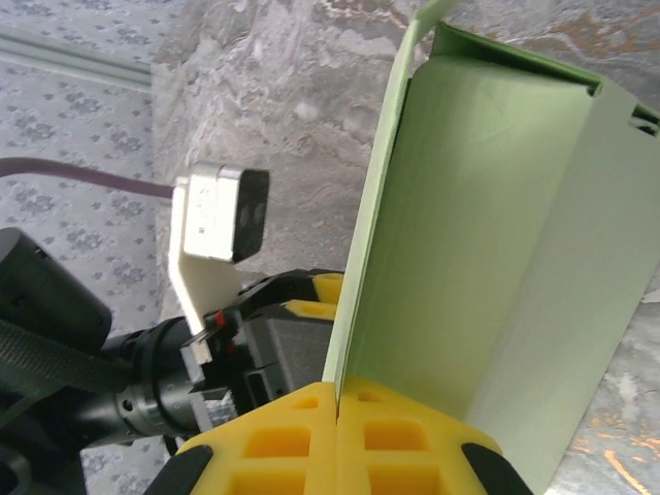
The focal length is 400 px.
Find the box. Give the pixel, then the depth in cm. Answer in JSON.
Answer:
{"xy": [464, 259], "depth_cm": 9.1}

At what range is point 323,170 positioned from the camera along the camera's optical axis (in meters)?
0.30

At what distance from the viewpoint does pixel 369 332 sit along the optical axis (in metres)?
0.10

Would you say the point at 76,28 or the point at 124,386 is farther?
the point at 76,28

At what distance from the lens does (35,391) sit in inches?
6.77

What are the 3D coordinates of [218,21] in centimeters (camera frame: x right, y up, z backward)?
(-12.7, 25.5, -44.9)

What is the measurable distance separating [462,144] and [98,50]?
77.1cm

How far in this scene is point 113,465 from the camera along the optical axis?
0.63 m

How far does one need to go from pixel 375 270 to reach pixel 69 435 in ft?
0.67

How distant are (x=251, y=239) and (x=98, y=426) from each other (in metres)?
0.12

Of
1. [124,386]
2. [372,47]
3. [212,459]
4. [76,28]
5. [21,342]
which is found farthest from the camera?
[76,28]

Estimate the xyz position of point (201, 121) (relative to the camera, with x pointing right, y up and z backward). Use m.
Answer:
(-0.159, 0.155, -0.491)

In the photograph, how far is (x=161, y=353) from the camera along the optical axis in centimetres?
19.2

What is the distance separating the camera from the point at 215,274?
0.19 metres

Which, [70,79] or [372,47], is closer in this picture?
[372,47]

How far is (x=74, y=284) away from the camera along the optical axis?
18.3 centimetres

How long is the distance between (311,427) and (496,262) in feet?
0.18

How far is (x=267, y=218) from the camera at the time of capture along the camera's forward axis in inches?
14.23
